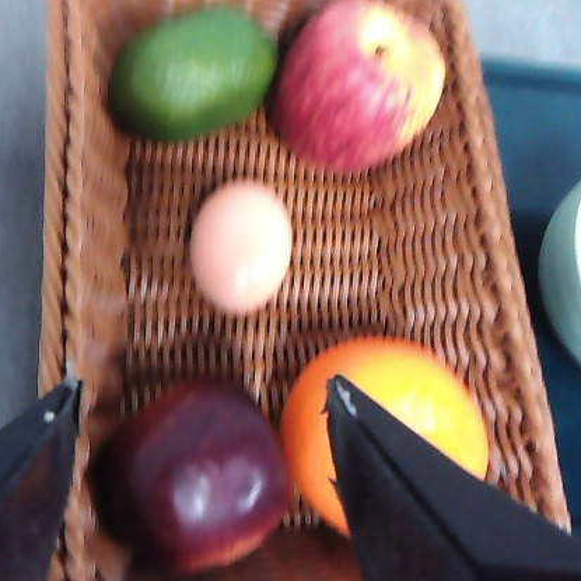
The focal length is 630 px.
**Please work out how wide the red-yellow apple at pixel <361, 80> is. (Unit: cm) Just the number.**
6.9

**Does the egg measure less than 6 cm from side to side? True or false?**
True

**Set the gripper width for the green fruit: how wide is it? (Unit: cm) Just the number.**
4.8

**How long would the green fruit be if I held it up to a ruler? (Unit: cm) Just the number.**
7.7

